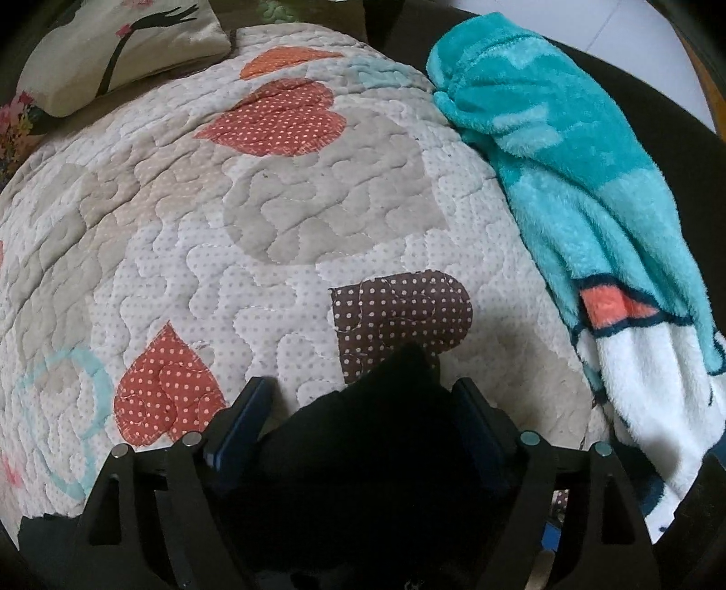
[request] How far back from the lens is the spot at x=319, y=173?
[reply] ~144 mm
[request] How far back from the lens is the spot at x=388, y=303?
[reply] ~132 mm
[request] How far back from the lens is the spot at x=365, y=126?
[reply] ~160 mm
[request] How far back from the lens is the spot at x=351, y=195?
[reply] ~144 mm
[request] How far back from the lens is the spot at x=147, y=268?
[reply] ~113 mm
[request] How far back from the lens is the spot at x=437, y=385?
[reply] ~123 mm
